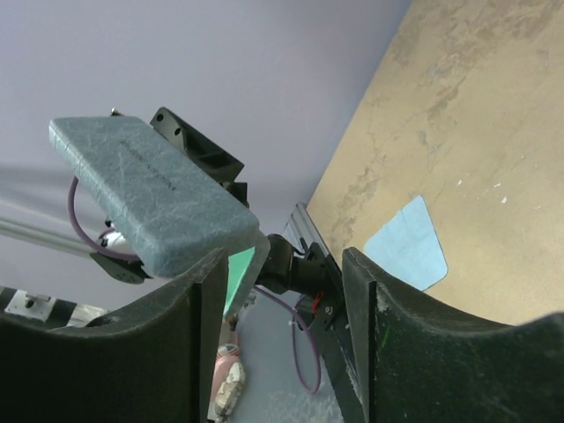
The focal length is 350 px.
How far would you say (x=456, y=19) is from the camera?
1.793 feet

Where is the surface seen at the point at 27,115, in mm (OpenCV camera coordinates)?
(-564, -217, 741)

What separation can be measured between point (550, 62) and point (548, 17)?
0.214 feet

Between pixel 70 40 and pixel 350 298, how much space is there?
0.806 m

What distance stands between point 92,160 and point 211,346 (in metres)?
0.149

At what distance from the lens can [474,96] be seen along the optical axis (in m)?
0.451

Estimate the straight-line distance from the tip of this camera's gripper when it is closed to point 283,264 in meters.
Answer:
0.434

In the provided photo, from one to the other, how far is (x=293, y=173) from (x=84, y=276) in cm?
69.7

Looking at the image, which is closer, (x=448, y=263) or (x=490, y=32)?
(x=448, y=263)

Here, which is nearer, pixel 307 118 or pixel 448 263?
pixel 448 263

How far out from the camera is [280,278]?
573mm

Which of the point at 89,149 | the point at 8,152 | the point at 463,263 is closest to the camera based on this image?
the point at 89,149

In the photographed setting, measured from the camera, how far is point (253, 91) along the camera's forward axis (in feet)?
2.500

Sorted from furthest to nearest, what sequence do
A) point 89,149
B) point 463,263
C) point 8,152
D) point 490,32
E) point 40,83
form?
1. point 8,152
2. point 40,83
3. point 490,32
4. point 463,263
5. point 89,149

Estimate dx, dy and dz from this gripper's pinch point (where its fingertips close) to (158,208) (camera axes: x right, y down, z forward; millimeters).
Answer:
(-68, -20, 35)

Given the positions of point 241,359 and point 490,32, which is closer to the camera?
point 490,32

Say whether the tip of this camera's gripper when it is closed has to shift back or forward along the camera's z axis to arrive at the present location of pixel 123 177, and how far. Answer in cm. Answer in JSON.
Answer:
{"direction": "forward", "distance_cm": 5.0}

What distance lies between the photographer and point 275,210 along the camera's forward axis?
89.1cm

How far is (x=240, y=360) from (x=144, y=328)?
0.894 meters

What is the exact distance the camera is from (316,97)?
78.5 cm

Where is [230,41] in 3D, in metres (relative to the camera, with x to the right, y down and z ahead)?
(-0.120, -0.363, 0.715)

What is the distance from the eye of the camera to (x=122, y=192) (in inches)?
7.37

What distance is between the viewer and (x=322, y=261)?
0.667 metres

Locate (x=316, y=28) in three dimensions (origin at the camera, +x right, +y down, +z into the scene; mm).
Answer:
(61, -397, 728)

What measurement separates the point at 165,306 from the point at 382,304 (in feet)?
0.180

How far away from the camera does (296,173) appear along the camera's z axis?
0.855m

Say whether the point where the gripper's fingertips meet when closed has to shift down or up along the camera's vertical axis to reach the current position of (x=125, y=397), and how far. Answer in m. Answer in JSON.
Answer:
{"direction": "down", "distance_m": 0.017}
